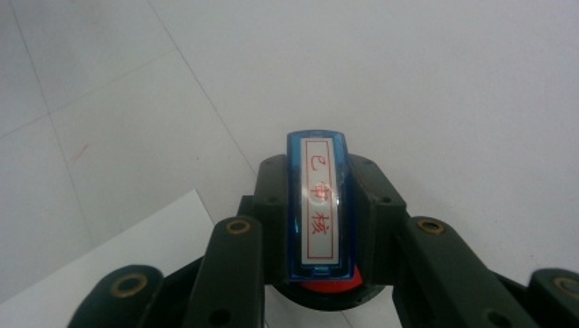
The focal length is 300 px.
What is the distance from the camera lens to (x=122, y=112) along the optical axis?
186 mm

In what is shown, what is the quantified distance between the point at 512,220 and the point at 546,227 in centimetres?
1.5

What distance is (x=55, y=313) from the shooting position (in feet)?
0.47

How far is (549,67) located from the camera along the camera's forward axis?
0.571ft

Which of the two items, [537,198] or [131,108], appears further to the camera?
[131,108]

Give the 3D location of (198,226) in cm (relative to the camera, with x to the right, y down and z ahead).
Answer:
(-4.7, 3.3, 15.4)

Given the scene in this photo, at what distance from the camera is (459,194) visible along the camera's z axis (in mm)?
150

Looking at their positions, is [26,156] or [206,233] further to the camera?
[26,156]

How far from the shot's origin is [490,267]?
5.34 inches

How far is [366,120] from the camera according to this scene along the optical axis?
0.558 ft

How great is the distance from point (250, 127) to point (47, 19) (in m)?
0.19

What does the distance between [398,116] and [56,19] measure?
0.845ft

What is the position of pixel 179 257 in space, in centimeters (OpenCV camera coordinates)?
(-5.5, 4.7, 14.9)

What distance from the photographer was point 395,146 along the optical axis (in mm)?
163

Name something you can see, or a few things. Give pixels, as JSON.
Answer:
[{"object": "blue stamp", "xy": [317, 205]}]

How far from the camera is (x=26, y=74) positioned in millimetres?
205

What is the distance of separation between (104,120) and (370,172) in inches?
6.79
